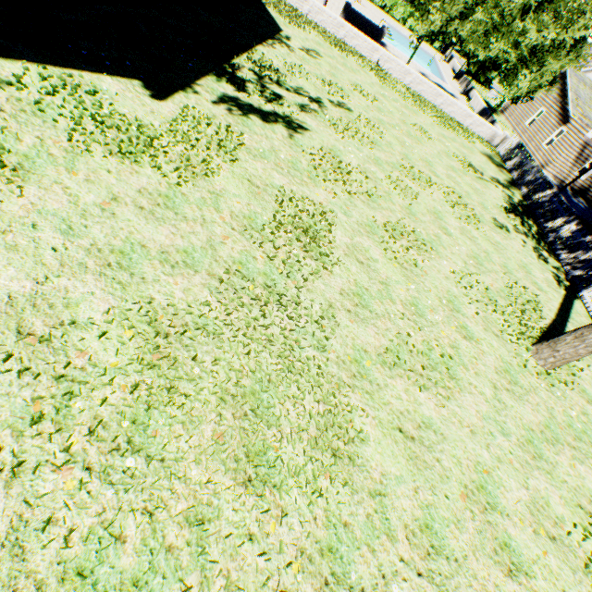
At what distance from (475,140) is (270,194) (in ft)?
64.1

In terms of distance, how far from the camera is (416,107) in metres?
17.0

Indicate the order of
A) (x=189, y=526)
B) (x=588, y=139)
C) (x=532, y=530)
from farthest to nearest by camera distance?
(x=588, y=139) → (x=532, y=530) → (x=189, y=526)

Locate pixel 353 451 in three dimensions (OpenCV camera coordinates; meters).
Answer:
(0.80, 2.17, 4.12)

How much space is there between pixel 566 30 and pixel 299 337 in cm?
2599

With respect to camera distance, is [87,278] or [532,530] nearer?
[87,278]

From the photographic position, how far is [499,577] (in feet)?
13.2

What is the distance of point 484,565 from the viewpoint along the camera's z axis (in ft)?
13.2

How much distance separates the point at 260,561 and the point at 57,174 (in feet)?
19.2

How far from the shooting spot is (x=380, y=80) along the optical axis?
17078 millimetres

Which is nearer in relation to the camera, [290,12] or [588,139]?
[290,12]

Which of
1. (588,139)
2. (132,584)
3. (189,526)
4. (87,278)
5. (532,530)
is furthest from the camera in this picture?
(588,139)

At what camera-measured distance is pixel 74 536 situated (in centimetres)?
260

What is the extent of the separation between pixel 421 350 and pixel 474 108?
29.4m

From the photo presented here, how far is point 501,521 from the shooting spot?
4.52 m

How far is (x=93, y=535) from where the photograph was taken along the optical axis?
2.65 meters

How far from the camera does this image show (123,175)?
508 cm

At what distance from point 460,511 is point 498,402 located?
2588 millimetres

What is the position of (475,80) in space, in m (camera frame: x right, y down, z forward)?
(25.22, -30.28, 41.50)

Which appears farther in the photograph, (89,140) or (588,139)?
(588,139)

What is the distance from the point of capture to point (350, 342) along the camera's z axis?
519 cm

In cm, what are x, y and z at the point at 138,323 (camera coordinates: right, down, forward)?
(-204, 35, 383)

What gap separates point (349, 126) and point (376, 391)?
32.7ft
